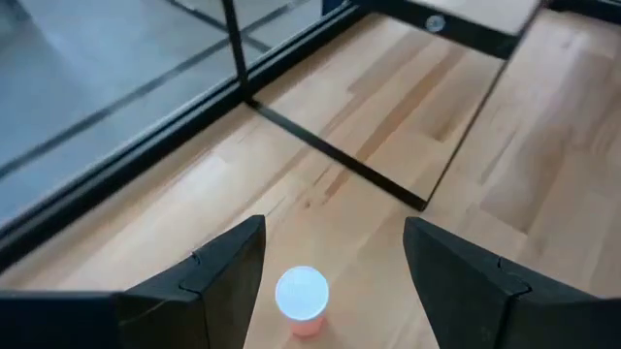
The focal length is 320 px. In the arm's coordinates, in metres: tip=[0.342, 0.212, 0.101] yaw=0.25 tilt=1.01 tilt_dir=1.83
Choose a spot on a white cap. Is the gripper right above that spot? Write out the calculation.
White cap: at (302, 300)
Spot straight below the gripper: (330, 316)
Error right in the image ≈ -0.015 m
Error up in the image ≈ -0.007 m (as if seen from straight overhead; perspective puts the point's pixel above the landing spot)
Image right, in the arm's axes = (cos(yaw), sin(yaw)) = (cos(0.25), sin(0.25)) = (0.969, 0.247)
Image up, in the arm's axes = (-sin(yaw), cos(yaw)) = (-0.247, 0.969)
Move = error right * image right + error up * image up = -0.015 * (0.969, 0.247) + (-0.007) * (-0.247, 0.969) = (-0.013, -0.010) m
Goal = tip + move = (0.342, 0.212) + (-0.013, -0.010) = (0.329, 0.202) m
Length of the move = sqrt((-0.013)^2 + (-0.010)^2) = 0.016 m
Lined up (within 0.02 m)? 0.016 < 0.02, so yes
